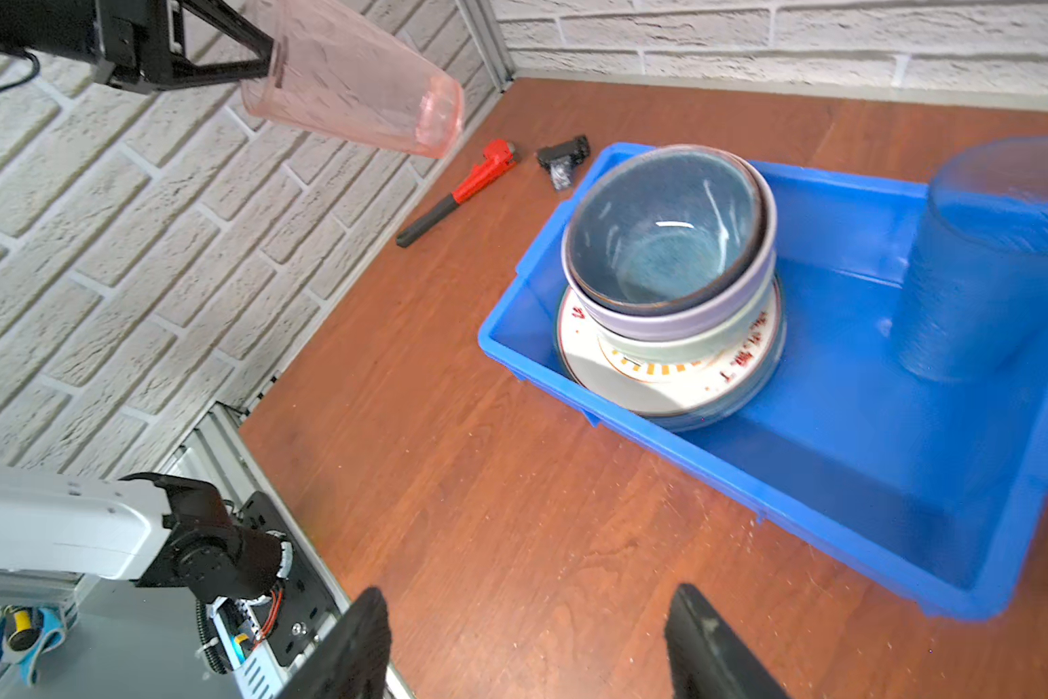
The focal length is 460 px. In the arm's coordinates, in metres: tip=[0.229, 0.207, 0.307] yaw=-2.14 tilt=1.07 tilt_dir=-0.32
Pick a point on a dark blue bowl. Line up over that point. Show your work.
Dark blue bowl: at (666, 228)
Spot straight below the gripper: (692, 637)
Gap right in the image ≈ 0.043 m (as if seen from straight overhead; perspective puts the point's pixel left of the landing spot)
Gap up in the image ≈ 0.282 m
Image right, in the arm's axes = (cos(yaw), sin(yaw)) = (cos(-2.14), sin(-2.14)) = (-0.539, -0.842)
Image up, in the arm's axes = (-sin(yaw), cos(yaw)) = (0.842, -0.539)
Move = gap right × image right + gap up × image up = 0.043 × (-0.539, -0.842) + 0.282 × (0.842, -0.539) = (0.214, -0.188) m
New position = tip + move = (0.229, 0.207) + (0.214, -0.188) = (0.443, 0.019) m
Distance to move = √(0.214² + (-0.188)²) = 0.285 m
Lined up before moving (within 0.02 m)? 0.285 ≥ 0.02, so no
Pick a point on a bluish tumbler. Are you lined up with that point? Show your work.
Bluish tumbler: at (1008, 255)
Spot straight below the gripper: (692, 637)
Gap right in the image ≈ 0.200 m
Gap up in the image ≈ 0.152 m
Image right, in the arm's axes = (cos(yaw), sin(yaw)) = (cos(-2.14), sin(-2.14)) = (-0.539, -0.842)
Image up, in the arm's axes = (-sin(yaw), cos(yaw)) = (0.842, -0.539)
Move = gap right × image right + gap up × image up = 0.200 × (-0.539, -0.842) + 0.152 × (0.842, -0.539) = (0.020, -0.250) m
New position = tip + move = (0.229, 0.207) + (0.020, -0.250) = (0.249, -0.043) m
Distance to move = √(0.020² + (-0.250)²) = 0.251 m
Lined up (within 0.02 m)? 0.251 ≥ 0.02, so no
